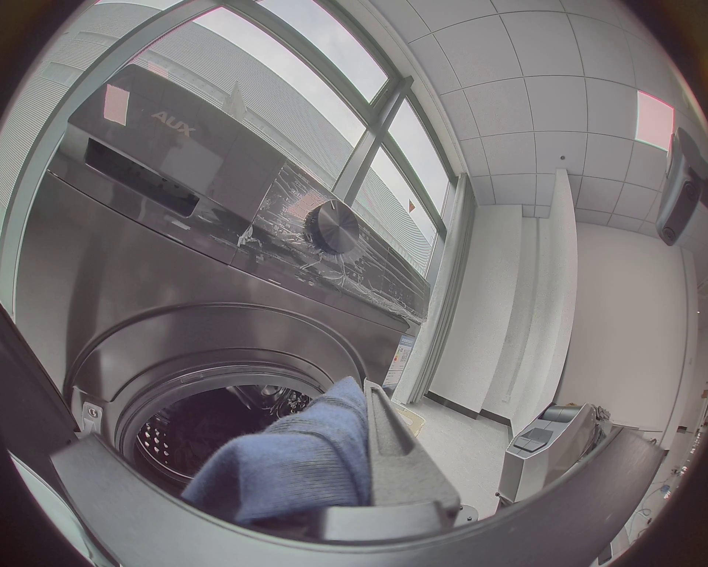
What depth would a depth sensor at the camera report for the surface at (486, 199)?
Its depth is about 2.36m.
Say how far the surface at (478, 391) is from the surface at (394, 147).
It's about 2.70m.
Which would the camera see as farther away: the surface at (394, 147) or the surface at (478, 391)?
The surface at (478, 391), I'd say.
What's the distance to the surface at (405, 377) from the camera position?
Estimated at 1.75m.
From this vantage point, how far off is the surface at (508, 162)?
That's 1.61m.
